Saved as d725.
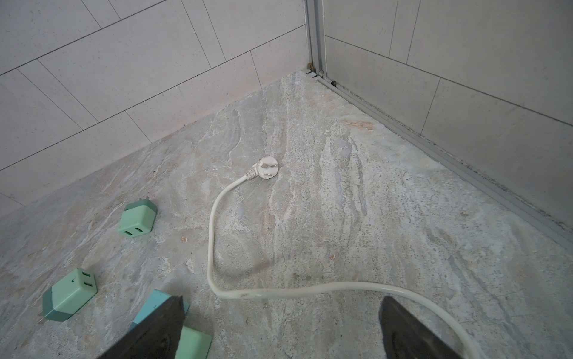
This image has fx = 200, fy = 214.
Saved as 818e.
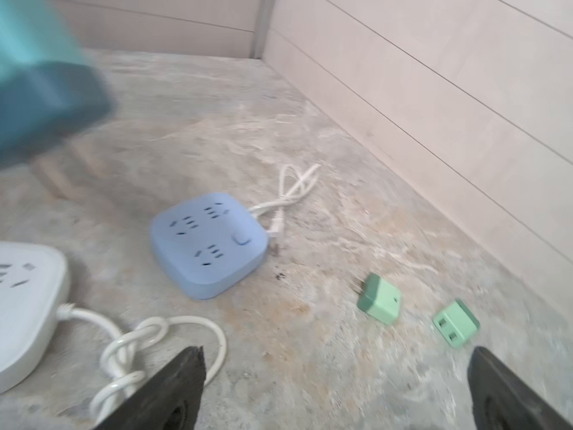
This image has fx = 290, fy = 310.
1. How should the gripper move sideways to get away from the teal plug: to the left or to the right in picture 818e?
left
